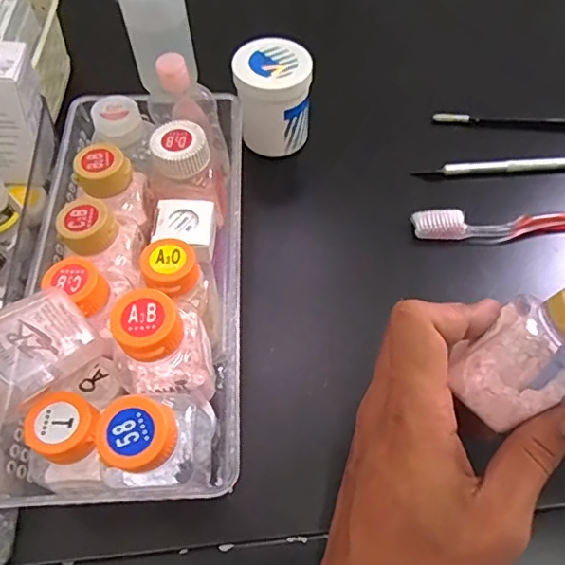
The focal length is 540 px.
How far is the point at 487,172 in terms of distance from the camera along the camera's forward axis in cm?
41.9

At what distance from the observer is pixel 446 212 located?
15.21 inches

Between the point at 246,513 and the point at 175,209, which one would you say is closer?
the point at 175,209

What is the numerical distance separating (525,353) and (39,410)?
0.731 feet

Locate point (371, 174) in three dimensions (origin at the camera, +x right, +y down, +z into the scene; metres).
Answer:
(0.107, -0.128, 0.655)

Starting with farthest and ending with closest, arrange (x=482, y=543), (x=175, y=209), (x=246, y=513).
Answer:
(x=246, y=513) > (x=175, y=209) > (x=482, y=543)

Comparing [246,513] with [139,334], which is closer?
[139,334]

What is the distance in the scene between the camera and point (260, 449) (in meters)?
0.611

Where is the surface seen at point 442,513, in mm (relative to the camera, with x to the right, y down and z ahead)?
(64, 92, 209)

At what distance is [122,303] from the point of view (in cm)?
24.5

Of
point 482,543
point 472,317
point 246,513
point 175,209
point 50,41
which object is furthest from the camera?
point 246,513

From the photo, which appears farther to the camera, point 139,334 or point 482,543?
point 139,334

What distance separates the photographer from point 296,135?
42.0 centimetres

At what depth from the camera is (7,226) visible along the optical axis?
34.6cm

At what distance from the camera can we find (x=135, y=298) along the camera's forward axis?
24.7 centimetres

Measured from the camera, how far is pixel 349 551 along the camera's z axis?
0.224 meters

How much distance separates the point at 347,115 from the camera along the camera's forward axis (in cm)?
63.4

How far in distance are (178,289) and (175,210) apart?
0.071 m

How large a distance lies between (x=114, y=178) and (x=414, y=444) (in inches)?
8.95

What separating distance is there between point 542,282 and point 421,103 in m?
0.255

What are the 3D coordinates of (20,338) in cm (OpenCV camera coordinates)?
(-11.3, 2.5, 23.9)

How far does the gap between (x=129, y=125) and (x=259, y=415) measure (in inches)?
14.94
